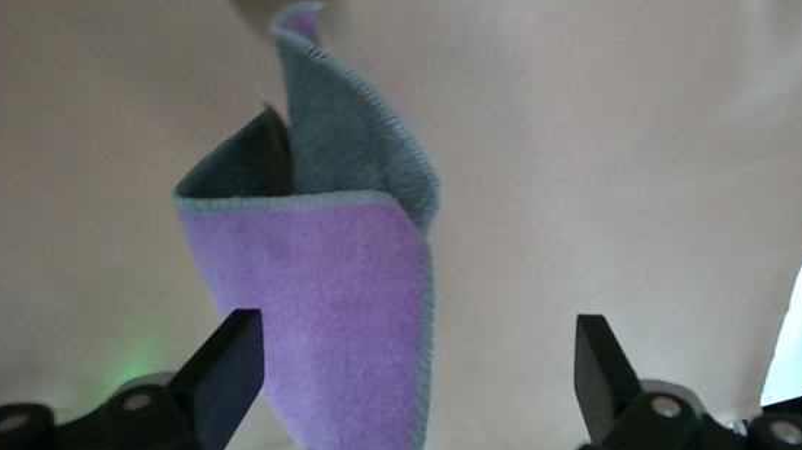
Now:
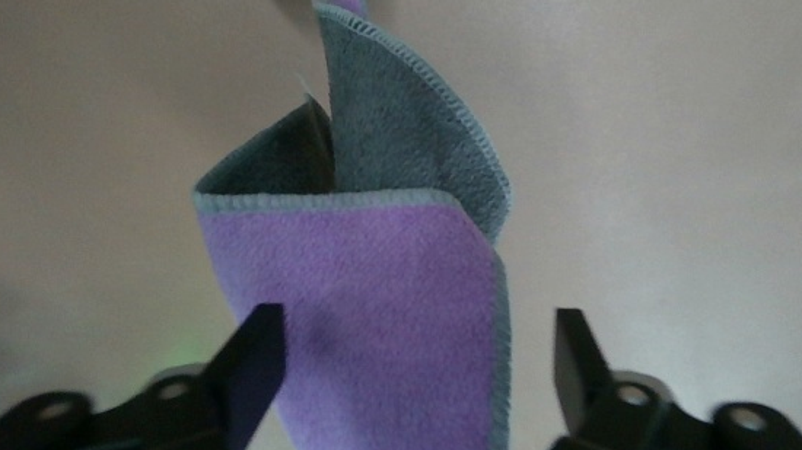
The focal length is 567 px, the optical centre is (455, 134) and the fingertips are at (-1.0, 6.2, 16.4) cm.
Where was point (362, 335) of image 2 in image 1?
[319, 308]
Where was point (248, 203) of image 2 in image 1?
[224, 205]
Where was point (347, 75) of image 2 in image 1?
[303, 93]
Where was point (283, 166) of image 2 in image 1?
[247, 169]
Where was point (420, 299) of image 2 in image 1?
[364, 278]
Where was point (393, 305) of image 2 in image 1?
[343, 283]
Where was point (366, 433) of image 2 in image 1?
[323, 383]
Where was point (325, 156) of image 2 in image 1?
[282, 156]
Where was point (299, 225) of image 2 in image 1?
[267, 221]
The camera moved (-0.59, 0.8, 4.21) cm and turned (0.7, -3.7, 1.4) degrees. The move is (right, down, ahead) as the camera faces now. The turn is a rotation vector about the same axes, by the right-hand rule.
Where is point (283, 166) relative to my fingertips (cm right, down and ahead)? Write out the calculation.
Same point in image 1: (247, 169)
Lens distortion: small
Without the rotation = (247, 169) rotated by (-0.7, 3.7, -1.4) degrees = (288, 180)
Shift in y = 180 − 166 = 14 px
Pixels from centre = 180 − 134 = 46 px
Depth = (focal length × move down − pixels from centre × move ahead) ÷ shift = (567 × 0.8 − 46 × 4.21) ÷ 14 = (453.6 − 193.66) ÷ 14 = 259.94 ÷ 14 = 18.6 cm
Right of the camera = (x − centre x) × depth ÷ focal length = (283 − 455) × 18.6 ÷ 567 = -5.6 cm
Down from the camera = (y − centre y) × depth ÷ focal length = (166 − 134) × 18.6 ÷ 567 = 1.0 cm
Offset = (right, down, depth) − fingertips = (-5.6, 1.0, 18.6) − (-1.0, 6.2, 16.4) = (-4.6, -5.2, 2.2) cm
Would the fingertips close on that exact spot? no
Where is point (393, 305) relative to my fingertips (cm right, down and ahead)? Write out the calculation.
Same point in image 1: (343, 283)
Lens distortion: small
Without the rotation = (343, 283) rotated by (-0.7, 3.7, -1.4) degrees = (384, 291)
Shift in y = 291 − 305 = -14 px
Pixels from centre = 291 − 134 = 157 px
Depth = (focal length × move down − pixels from centre × move ahead) ÷ shift = (567 × 0.8 − 157 × 4.21) ÷ (-14) = (453.6 − 660.97) ÷ (-14) = -207.37 ÷ (-14) = 14.8 cm
Right of the camera = (x − centre x) × depth ÷ focal length = (393 − 455) × 14.8 ÷ 567 = -1.6 cm
Down from the camera = (y − centre y) × depth ÷ focal length = (305 − 134) × 14.8 ÷ 567 = 4.5 cm
Offset = (right, down, depth) − fingertips = (-1.6, 4.5, 14.8) − (-1.0, 6.2, 16.4) = (-0.6, -1.7, -1.6) cm
Would the fingertips close on that exact spot? no
